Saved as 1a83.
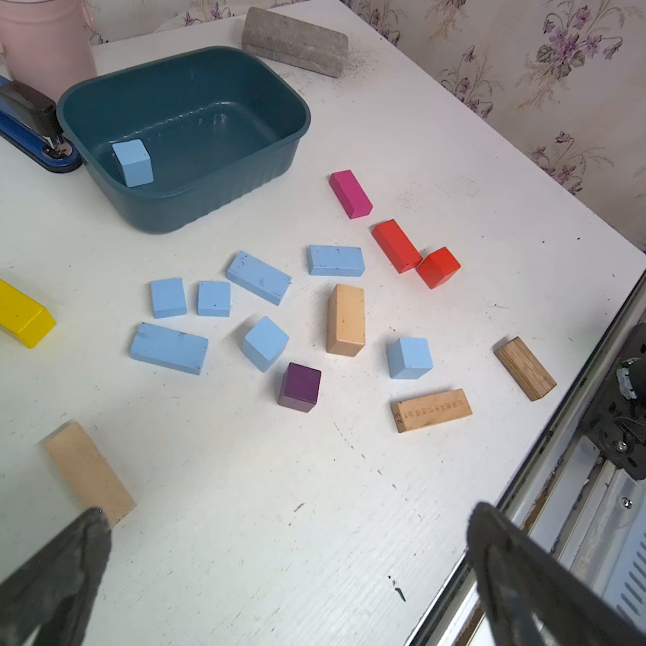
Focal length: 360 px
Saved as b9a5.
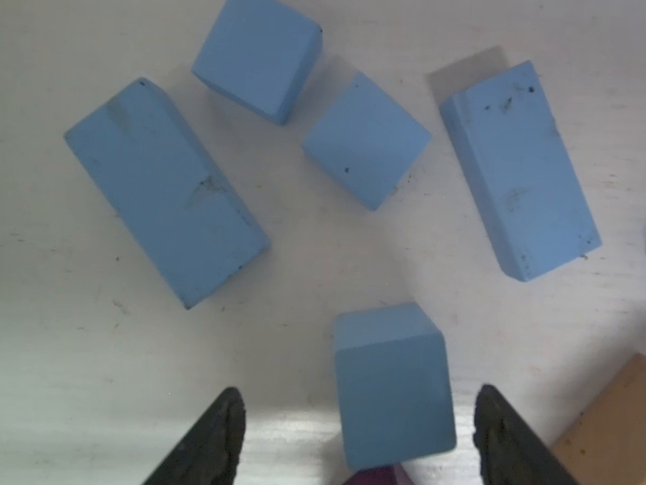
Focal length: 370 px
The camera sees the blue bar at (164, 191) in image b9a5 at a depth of 107 millimeters.
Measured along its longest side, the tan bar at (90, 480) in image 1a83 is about 79 millimeters.
